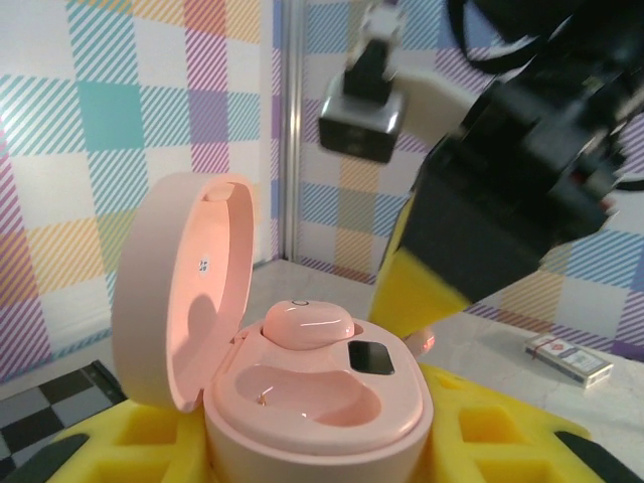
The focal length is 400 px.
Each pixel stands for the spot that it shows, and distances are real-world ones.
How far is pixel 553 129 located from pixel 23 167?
0.541 m

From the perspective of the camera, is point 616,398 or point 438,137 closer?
point 438,137

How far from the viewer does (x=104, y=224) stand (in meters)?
0.561

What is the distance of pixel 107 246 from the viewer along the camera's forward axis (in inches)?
22.47

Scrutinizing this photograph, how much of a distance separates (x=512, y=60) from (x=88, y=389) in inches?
17.88

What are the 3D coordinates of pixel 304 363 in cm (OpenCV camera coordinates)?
(-0.2, 2.3, 7.5)

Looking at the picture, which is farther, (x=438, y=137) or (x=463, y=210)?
(x=438, y=137)

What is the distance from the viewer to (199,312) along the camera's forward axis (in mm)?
88

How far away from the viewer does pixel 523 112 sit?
144 millimetres

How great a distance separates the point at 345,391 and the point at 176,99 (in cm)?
65.0

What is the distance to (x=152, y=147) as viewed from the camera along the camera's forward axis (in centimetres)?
60.2

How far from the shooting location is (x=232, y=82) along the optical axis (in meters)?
0.715

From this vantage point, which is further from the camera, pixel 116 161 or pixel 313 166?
pixel 313 166

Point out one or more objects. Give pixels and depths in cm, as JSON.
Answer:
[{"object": "small box", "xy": [569, 358], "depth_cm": 51.9}, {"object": "case", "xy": [322, 404], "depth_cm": 6.6}]

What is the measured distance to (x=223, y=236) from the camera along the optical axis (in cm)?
9.8

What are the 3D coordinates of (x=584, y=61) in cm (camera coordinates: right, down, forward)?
(12.0, -8.1, 17.6)

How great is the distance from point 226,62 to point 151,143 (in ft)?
0.697

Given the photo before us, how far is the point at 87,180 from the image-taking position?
1.734 feet
